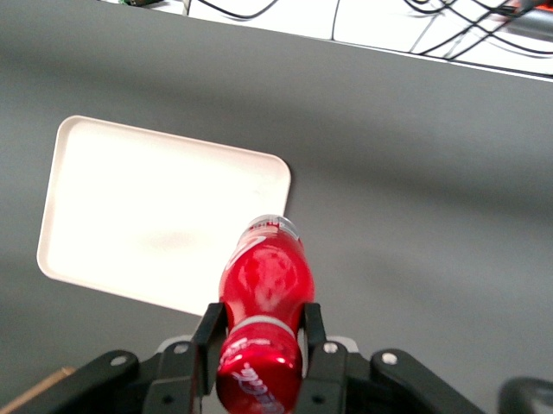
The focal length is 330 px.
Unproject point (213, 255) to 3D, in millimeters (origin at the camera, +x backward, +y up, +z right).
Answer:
(-512, -74, -102)

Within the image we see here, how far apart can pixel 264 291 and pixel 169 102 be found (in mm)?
453

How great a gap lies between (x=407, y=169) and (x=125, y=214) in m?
0.435

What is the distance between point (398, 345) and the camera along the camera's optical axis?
1.635ft

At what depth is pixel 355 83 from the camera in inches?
19.22

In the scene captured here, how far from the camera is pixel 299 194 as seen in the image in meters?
0.500

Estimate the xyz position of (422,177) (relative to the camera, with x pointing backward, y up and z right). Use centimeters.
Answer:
(-48.7, 4.5, 20.8)

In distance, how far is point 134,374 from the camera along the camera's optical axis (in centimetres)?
10.3

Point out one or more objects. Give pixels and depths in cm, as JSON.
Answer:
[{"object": "bottle", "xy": [263, 289], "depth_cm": 13.4}, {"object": "tray", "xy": [147, 216], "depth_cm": 51.7}]

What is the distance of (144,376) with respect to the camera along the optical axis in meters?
0.099

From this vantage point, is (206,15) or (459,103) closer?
(459,103)

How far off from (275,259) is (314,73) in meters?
0.413

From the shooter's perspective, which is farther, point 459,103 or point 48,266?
point 48,266

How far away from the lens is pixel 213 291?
0.514 m

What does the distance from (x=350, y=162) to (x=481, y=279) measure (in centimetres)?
26.0

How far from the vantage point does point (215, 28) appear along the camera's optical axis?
1.640 feet

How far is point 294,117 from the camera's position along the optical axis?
1.627ft
